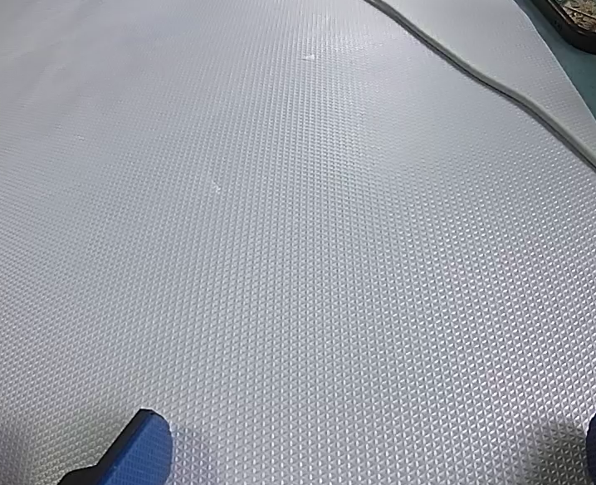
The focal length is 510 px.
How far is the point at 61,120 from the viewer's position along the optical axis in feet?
0.72

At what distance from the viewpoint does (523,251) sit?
5.43 inches

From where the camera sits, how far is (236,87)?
20.9 centimetres

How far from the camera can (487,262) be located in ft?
0.45

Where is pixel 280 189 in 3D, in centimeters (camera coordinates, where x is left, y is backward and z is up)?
(0.6, -16.6, 1.7)

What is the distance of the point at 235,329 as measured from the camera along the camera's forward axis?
0.443 feet

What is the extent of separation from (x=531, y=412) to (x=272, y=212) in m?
0.10

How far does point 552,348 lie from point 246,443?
0.265 feet

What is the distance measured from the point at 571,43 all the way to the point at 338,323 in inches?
7.19

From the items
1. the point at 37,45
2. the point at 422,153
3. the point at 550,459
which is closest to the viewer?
the point at 550,459

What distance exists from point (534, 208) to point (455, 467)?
0.09 metres

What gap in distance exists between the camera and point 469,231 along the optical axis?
145 millimetres

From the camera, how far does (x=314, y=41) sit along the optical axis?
22.6 cm

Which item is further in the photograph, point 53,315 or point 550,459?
point 53,315

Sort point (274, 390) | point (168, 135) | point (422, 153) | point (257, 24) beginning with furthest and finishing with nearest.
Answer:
point (257, 24)
point (168, 135)
point (422, 153)
point (274, 390)

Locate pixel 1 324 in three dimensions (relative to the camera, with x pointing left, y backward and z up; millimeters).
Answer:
(100, -148, -25)

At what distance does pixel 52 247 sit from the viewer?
16.6 centimetres

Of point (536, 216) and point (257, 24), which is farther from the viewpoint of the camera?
point (257, 24)

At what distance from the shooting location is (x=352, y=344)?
128 millimetres

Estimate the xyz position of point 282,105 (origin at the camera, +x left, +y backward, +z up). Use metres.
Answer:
(0.007, -0.196, 0.053)

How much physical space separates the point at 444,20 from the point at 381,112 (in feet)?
0.27

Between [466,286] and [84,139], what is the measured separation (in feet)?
0.54

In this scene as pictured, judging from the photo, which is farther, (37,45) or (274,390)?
(37,45)
